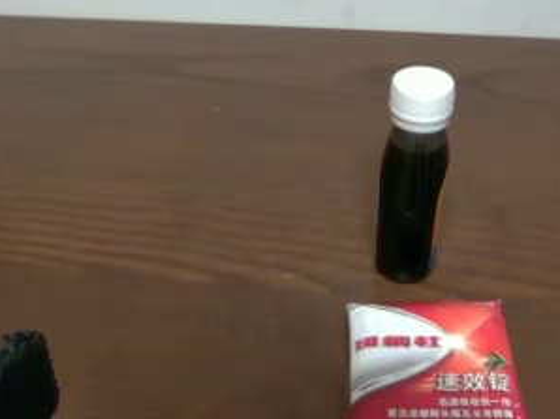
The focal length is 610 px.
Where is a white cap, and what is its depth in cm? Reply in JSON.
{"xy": [423, 85], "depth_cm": 28.1}
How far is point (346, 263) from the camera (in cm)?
34.5
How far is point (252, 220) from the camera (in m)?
0.377
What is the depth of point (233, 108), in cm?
49.0
